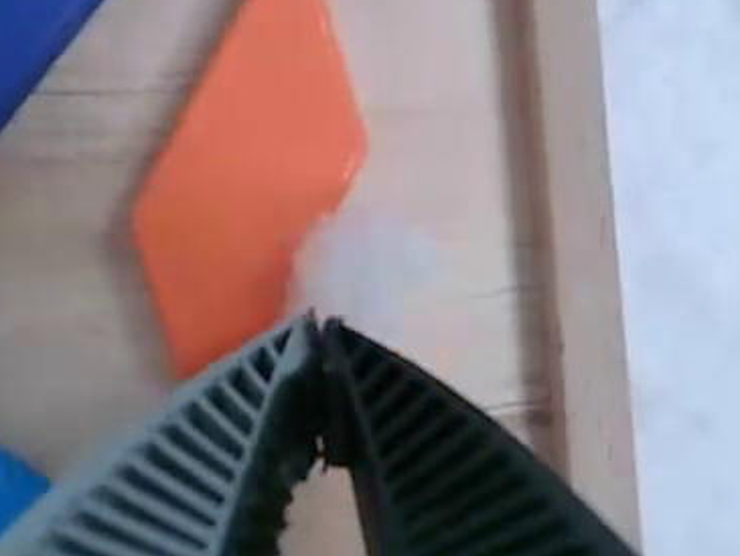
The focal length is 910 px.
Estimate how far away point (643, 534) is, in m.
0.147
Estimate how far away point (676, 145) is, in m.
0.144
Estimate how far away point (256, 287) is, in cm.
13.5
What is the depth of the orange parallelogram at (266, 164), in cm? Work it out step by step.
Physical span: about 2.7 cm
Edge pixels: (177, 116), (340, 204)
Span in the image = sqrt((340 - 177)^2 + (204 - 116)^2) = 185 px
Depth = focal length * physical span / span in the image = 910 * 2.7 / 185 = 13.3 cm
